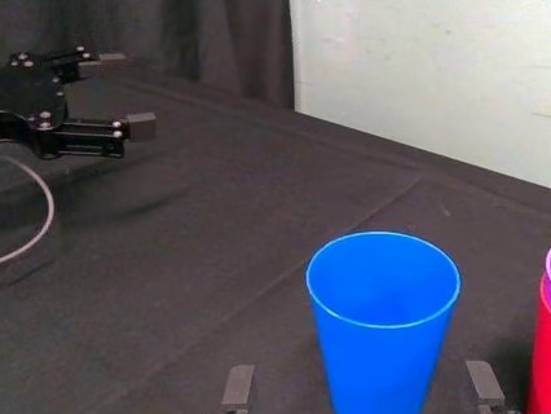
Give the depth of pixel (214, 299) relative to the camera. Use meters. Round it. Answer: Depth: 0.33 meters.
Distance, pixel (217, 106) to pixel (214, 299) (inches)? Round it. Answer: Somewhere around 14 inches.
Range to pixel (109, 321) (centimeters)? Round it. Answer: Roughly 32 centimeters.
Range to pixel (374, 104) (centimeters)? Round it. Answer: It's about 88 centimeters away.
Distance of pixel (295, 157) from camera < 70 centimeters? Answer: Yes.
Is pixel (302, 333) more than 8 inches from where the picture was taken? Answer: Yes.
